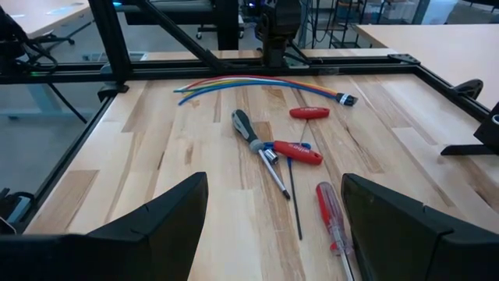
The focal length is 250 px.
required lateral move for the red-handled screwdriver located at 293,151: right
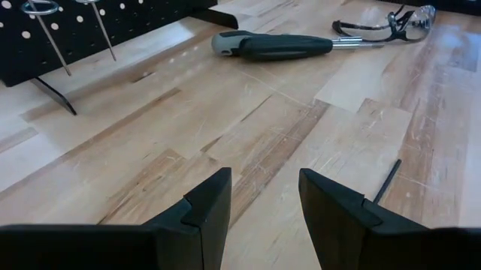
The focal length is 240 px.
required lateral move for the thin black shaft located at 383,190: right
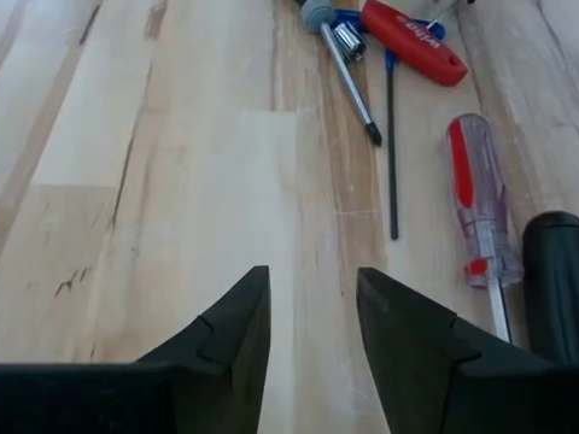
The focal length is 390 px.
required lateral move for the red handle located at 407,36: right
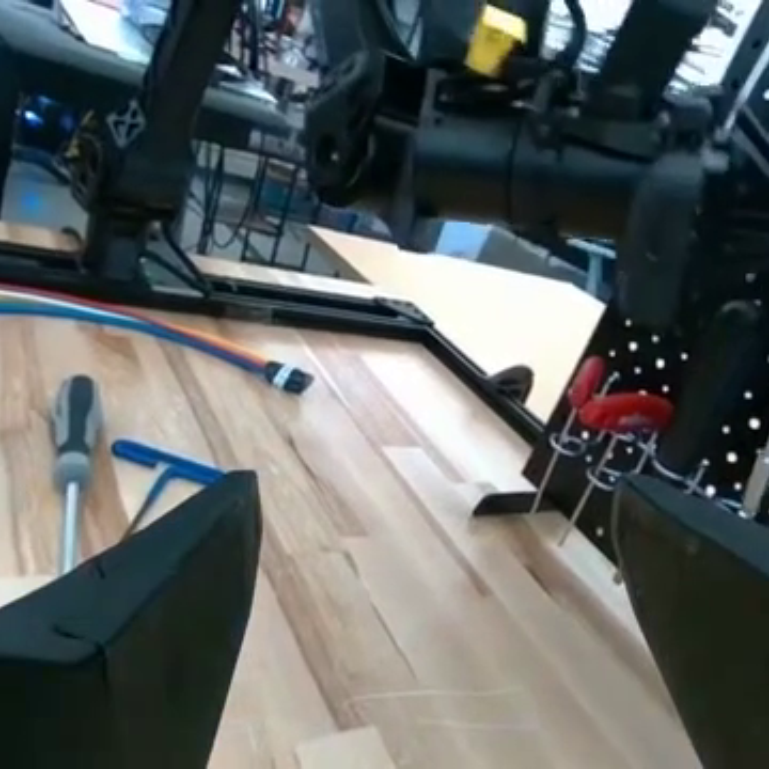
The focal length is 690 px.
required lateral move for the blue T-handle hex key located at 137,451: left
